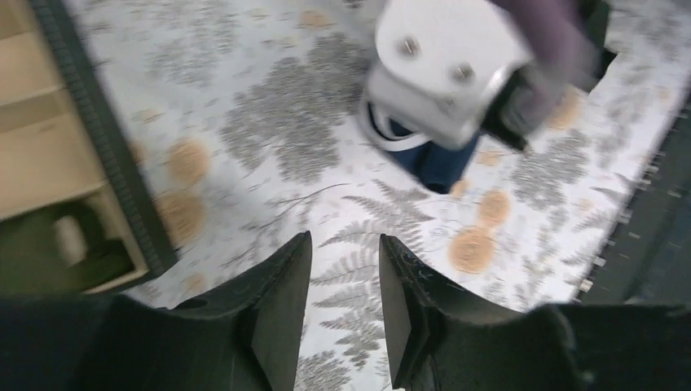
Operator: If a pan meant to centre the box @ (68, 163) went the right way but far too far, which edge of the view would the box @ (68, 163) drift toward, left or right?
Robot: Right.
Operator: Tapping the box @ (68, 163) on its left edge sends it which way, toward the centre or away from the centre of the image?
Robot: Toward the centre.
